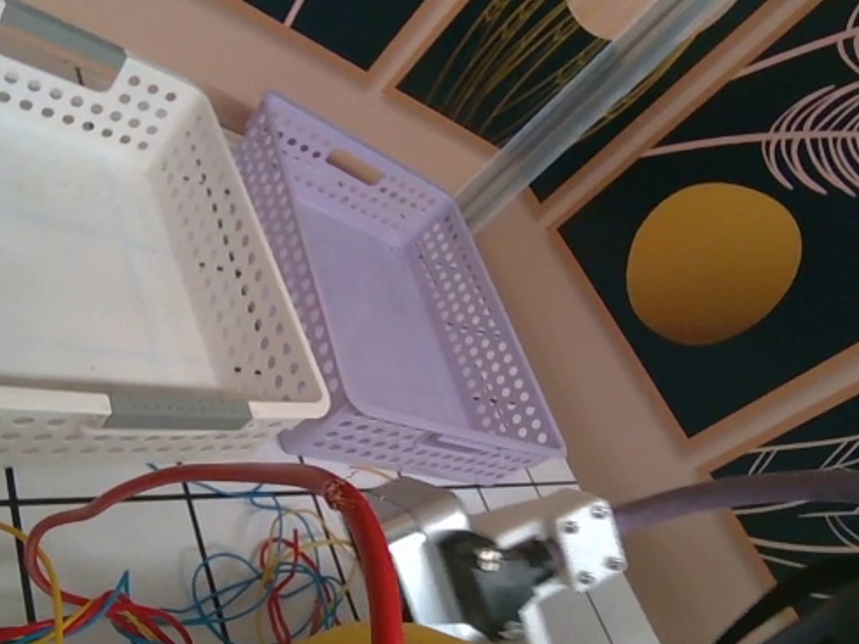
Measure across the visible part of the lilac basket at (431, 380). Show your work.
Real size ≈ 35.2 cm
Edge pixels: (268, 97), (438, 475)
Size in the image = √((438 − 268)² + (475 − 97)²) = 414 px
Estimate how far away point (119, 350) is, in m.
0.435
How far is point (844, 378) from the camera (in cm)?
66.1
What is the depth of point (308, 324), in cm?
47.9
